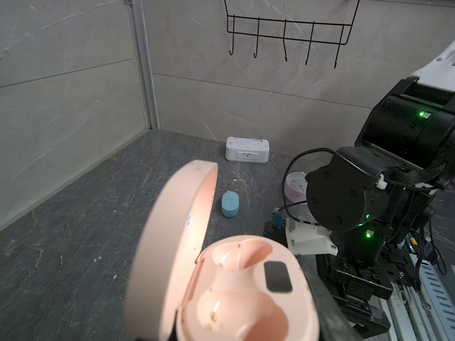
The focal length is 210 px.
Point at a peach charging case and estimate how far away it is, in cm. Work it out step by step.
Pixel: (205, 291)
Edge pixels: (135, 255), (293, 255)
Span in pixels = 293 − 135 = 158 px
Real span ≈ 5.4 cm
Depth = focal length × real span / span in pixels = 210 × 5.4 / 158 = 7.2 cm
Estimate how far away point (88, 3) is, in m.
0.530
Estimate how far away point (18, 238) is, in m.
0.391
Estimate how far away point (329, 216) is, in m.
0.187
